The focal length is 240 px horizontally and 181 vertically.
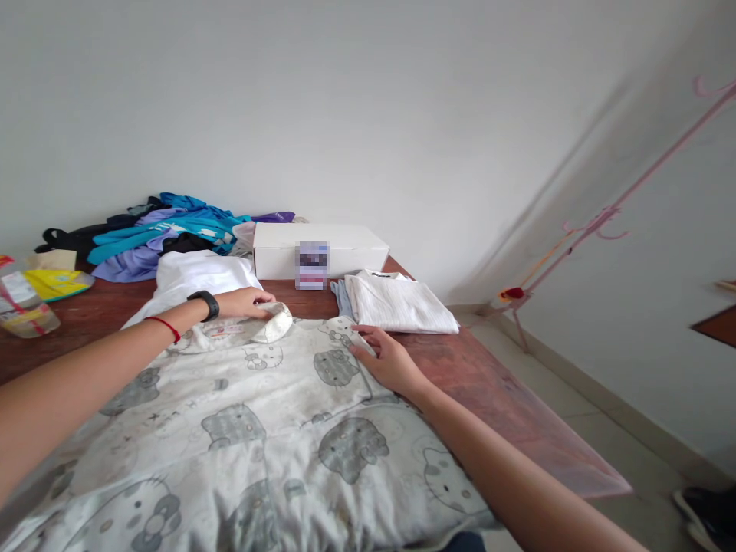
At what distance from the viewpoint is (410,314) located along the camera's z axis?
48.4 centimetres

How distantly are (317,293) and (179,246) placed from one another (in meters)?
0.387

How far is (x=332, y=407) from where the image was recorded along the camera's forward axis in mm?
319

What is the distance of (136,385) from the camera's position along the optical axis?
25.8 centimetres

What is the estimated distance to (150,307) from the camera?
36.3 cm

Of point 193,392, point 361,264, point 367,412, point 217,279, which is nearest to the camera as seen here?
point 193,392

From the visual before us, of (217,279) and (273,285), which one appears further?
(273,285)

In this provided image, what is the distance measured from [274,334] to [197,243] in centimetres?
41.6

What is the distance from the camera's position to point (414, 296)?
545 mm

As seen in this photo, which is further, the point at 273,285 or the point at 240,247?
the point at 240,247

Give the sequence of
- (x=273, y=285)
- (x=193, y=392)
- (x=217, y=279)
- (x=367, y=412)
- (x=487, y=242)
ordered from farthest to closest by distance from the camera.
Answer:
(x=487, y=242), (x=273, y=285), (x=217, y=279), (x=367, y=412), (x=193, y=392)

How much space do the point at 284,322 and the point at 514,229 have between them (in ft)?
4.585

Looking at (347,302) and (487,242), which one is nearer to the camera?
(347,302)

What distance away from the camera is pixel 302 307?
50.8 cm

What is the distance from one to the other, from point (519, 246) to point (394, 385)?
1438 mm

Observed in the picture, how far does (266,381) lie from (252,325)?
0.136 metres

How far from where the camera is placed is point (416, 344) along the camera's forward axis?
495mm

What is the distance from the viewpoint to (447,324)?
19.09 inches

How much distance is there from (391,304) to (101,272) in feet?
2.319

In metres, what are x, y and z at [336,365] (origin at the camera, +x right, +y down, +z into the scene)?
(-0.054, 0.193, 0.389)

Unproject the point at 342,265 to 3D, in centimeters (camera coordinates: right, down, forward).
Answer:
(-6.8, -3.4, 59.7)

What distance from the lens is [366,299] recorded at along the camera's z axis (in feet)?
1.639

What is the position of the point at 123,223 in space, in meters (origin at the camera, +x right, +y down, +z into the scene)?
(-0.730, -0.213, 0.559)
